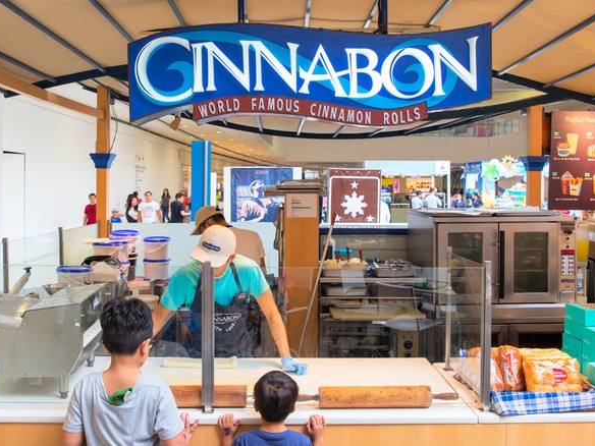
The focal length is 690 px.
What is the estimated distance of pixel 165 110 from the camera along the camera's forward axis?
15.4 ft

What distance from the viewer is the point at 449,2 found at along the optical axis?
5418mm

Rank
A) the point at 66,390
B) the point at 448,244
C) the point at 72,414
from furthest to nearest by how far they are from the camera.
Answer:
the point at 448,244
the point at 66,390
the point at 72,414

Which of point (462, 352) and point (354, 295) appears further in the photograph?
point (354, 295)

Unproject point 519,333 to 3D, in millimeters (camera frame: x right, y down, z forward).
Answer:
(2229, 1112, 6907)

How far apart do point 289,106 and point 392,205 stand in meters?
18.7

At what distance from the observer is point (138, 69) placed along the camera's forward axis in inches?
185

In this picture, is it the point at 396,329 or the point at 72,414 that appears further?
the point at 396,329

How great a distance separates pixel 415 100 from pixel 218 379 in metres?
2.36

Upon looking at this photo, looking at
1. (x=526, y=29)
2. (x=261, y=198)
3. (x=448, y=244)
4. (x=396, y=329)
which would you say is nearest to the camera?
(x=396, y=329)

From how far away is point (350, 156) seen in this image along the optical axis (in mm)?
23654

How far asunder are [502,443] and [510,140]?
74.3ft

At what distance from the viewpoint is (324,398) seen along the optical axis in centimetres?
351

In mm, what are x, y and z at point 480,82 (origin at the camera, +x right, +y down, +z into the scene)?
(1264, -968, 4749)

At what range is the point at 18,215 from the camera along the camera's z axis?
1317 cm

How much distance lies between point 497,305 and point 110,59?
457 centimetres

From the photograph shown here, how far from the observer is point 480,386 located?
364cm

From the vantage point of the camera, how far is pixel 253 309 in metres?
4.00

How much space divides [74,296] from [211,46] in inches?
77.3

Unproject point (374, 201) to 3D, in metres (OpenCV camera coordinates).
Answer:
(1.01, -0.29, 9.08)

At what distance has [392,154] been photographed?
78.4ft

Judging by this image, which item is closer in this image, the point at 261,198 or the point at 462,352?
the point at 462,352

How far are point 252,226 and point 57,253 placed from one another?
14.4 ft
